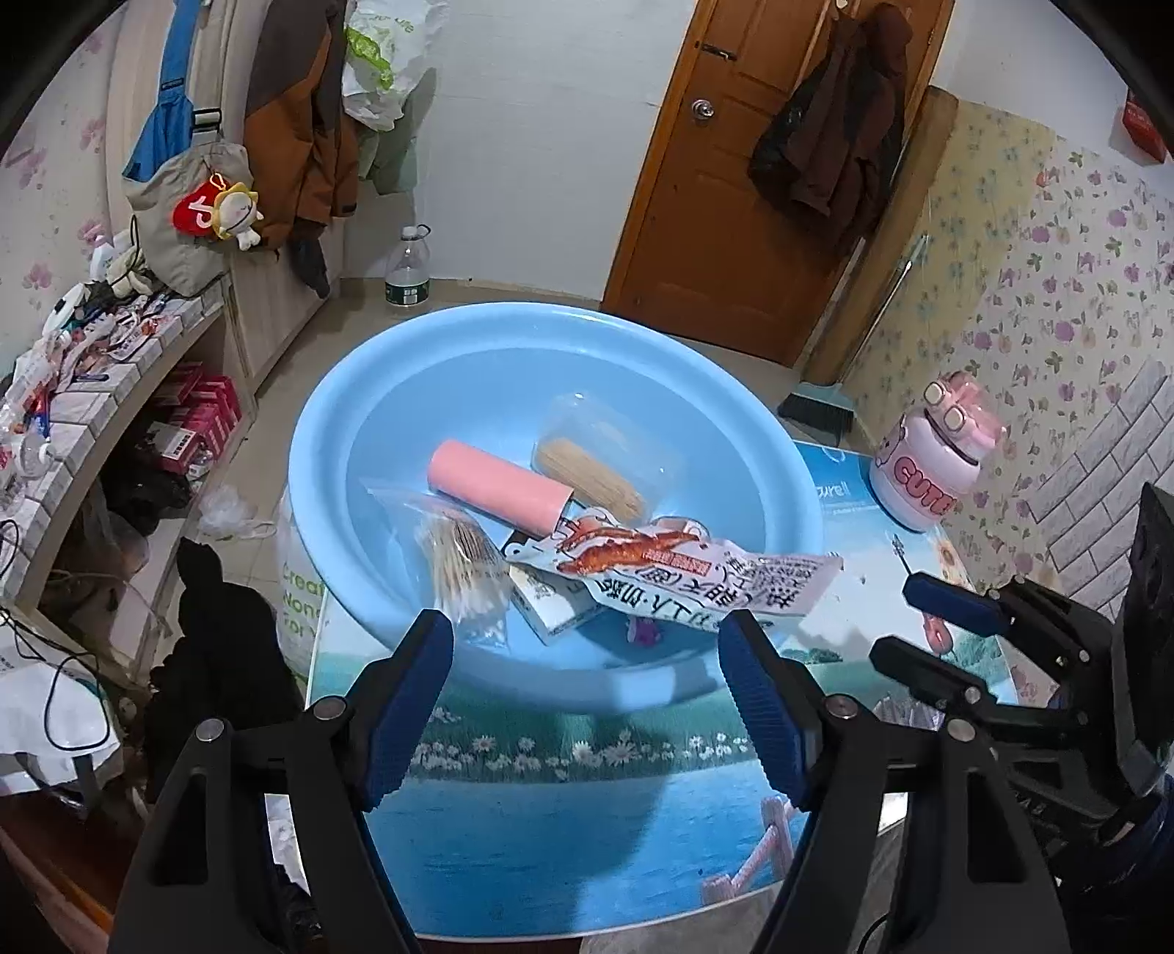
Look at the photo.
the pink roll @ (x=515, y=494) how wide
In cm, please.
3.2 centimeters
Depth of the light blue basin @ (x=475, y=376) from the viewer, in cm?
27.3 centimeters
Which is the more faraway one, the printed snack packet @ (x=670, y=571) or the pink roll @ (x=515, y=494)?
the pink roll
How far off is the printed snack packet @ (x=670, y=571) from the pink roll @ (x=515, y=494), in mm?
103 millimeters
